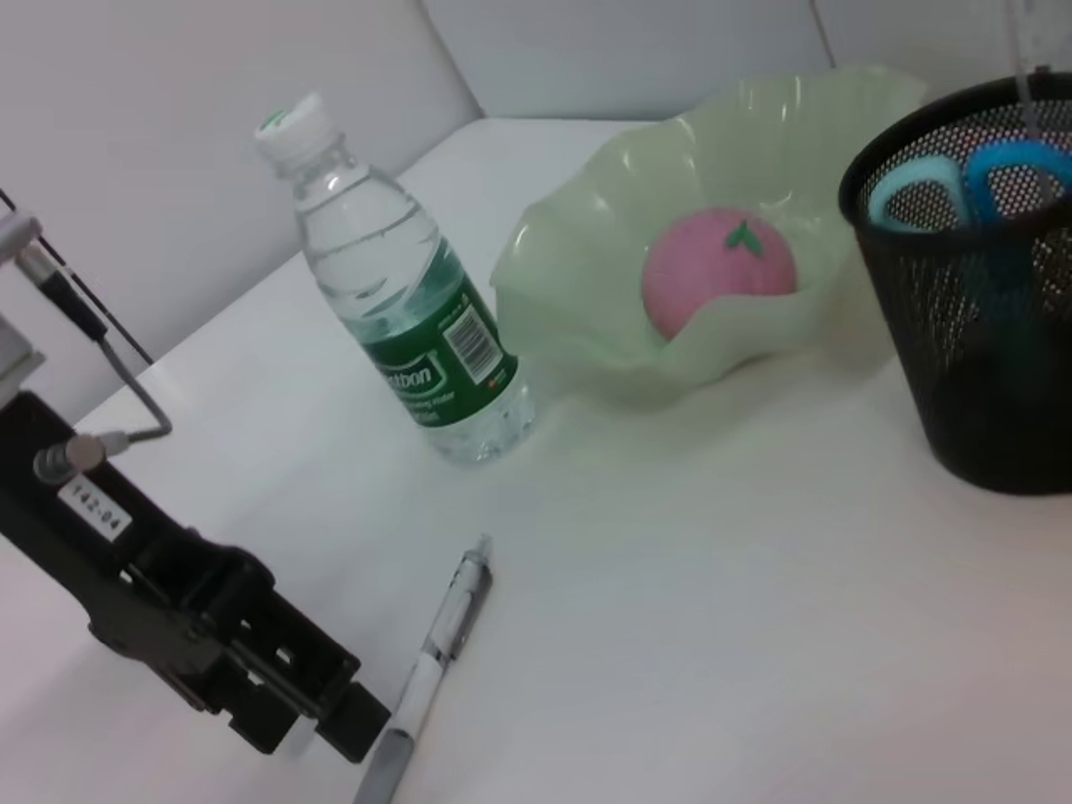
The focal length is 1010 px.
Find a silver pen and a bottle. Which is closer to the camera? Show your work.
Silver pen: at (439, 628), depth ≈ 39.6 cm
Bottle: at (411, 319), depth ≈ 43.7 cm
Comparison: 39.6 < 43.7
Closer to the camera: silver pen
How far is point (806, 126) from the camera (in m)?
0.51
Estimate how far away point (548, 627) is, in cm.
38.1
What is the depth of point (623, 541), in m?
0.40
